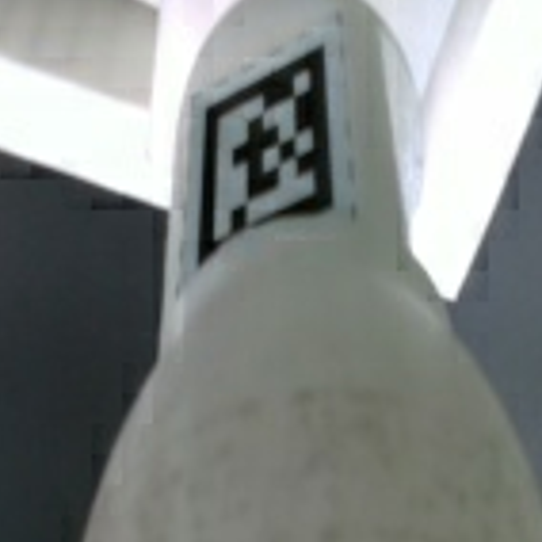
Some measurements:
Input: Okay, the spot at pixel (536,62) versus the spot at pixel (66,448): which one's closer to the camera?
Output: The spot at pixel (536,62).
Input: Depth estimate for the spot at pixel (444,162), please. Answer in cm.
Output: About 17.3 cm.
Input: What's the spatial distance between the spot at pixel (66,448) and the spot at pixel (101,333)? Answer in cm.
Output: About 5.9 cm.
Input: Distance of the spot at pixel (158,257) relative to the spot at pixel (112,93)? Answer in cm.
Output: About 7.3 cm.
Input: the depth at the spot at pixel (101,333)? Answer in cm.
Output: About 27.0 cm.
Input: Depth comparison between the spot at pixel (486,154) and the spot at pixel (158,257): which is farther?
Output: The spot at pixel (158,257).
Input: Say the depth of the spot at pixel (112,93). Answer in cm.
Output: About 18.1 cm.
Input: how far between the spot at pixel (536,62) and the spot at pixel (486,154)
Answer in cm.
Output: About 1.9 cm.
